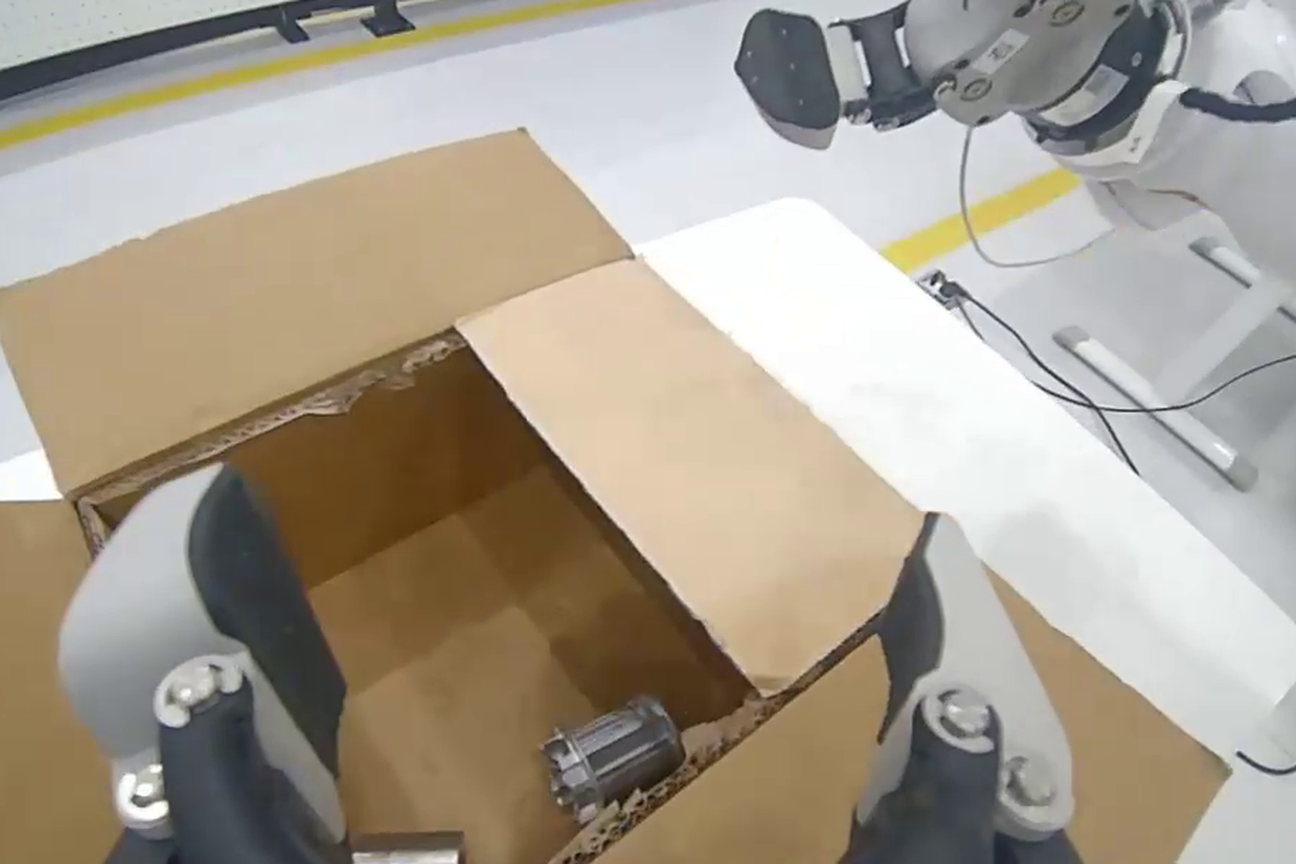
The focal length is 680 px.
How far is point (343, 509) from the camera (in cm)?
39.0
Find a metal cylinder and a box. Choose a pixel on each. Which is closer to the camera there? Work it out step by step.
Metal cylinder: at (632, 745), depth ≈ 34.2 cm
Box: at (544, 502), depth ≈ 47.3 cm
Compare the depths: 34.2 < 47.3
Closer to the camera: metal cylinder
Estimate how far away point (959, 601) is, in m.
0.101
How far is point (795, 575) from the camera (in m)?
0.280
